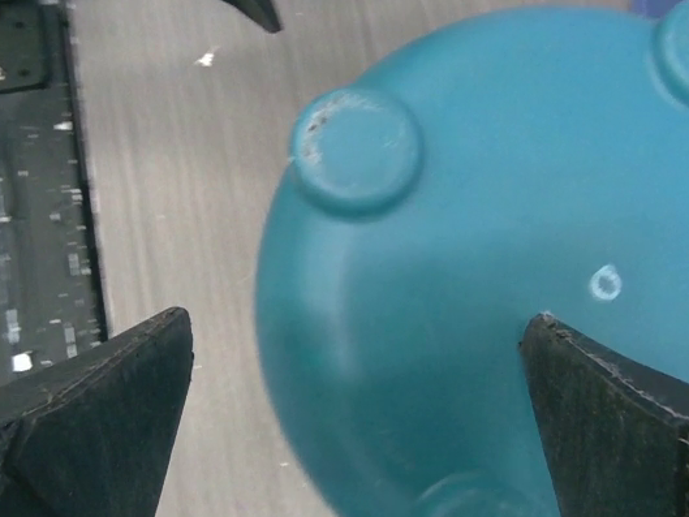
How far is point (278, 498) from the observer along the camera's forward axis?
0.397 metres

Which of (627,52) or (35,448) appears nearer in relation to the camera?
(35,448)

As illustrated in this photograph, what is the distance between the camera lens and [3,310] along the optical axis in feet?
1.361

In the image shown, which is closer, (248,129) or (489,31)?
(489,31)

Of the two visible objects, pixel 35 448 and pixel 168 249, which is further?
pixel 168 249

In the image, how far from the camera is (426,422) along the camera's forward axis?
0.483ft

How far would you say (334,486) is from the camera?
6.28 inches

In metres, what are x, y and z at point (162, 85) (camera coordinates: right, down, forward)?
(-0.141, -0.135, 0.444)

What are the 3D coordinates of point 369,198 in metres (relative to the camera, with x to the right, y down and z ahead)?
(0.007, -0.016, 0.150)

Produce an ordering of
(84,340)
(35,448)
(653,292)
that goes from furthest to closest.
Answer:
(84,340) > (653,292) > (35,448)

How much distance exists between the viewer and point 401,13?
1.483 ft

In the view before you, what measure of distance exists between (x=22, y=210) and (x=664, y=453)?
455mm

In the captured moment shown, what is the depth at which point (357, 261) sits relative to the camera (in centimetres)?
15.2

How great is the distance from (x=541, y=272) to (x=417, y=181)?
0.042m

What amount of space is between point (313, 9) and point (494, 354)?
385mm

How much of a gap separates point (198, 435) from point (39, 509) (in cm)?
34.0

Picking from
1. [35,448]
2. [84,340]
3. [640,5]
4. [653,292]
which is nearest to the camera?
[35,448]

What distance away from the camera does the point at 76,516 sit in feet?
0.303

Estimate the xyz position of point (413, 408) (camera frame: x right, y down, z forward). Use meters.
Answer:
(0.018, 0.039, 0.148)

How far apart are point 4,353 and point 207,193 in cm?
18.4

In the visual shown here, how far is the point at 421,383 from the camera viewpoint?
148 millimetres

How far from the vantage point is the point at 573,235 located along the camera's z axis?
152 mm

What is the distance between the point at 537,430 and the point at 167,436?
0.305ft
